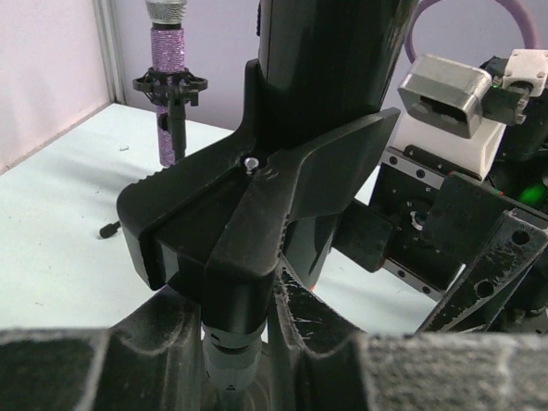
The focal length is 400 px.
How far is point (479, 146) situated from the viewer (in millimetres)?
239

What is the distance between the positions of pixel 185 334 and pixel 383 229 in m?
0.233

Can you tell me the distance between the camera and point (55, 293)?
1.457 feet

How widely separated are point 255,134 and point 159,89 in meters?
0.411

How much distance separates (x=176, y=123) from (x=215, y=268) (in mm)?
446

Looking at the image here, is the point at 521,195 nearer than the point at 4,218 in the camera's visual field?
Yes

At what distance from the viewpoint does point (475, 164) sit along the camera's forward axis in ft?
0.806

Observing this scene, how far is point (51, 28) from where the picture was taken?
670 mm

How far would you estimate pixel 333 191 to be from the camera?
0.399 feet

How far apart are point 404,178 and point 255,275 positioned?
0.223 meters

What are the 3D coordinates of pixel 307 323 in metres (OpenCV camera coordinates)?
(0.007, 0.024, 0.082)

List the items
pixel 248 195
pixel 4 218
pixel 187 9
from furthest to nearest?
1. pixel 187 9
2. pixel 4 218
3. pixel 248 195

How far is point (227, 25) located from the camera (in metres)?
0.728

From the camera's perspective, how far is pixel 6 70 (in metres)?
0.604

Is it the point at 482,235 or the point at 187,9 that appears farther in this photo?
the point at 187,9

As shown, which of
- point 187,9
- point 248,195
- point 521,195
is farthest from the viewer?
point 187,9

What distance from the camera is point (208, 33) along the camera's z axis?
0.747 m

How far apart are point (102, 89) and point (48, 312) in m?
0.573

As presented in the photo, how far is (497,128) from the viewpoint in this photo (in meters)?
0.233

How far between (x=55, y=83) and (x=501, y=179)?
2.397ft

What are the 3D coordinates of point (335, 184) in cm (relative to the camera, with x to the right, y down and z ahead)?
(1.8, -0.6, 12.0)

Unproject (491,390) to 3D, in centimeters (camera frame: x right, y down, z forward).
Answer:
(1.7, 1.4, 3.2)

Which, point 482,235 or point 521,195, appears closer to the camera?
point 482,235
